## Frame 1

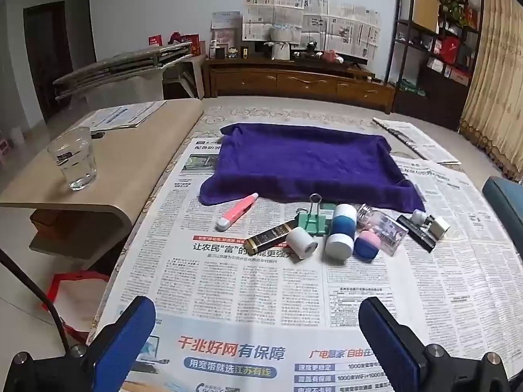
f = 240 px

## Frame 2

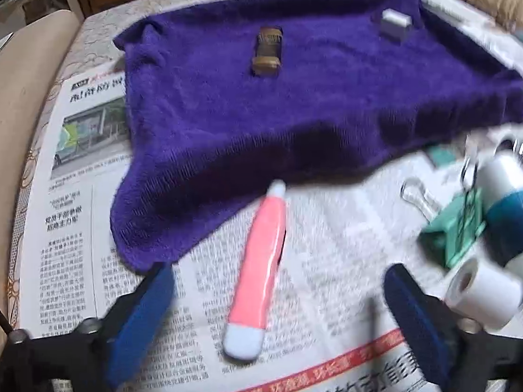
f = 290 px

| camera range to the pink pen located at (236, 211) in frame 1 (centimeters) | 35 |
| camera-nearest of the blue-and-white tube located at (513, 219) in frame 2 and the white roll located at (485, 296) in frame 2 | white roll |
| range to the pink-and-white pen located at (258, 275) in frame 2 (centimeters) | 12 |
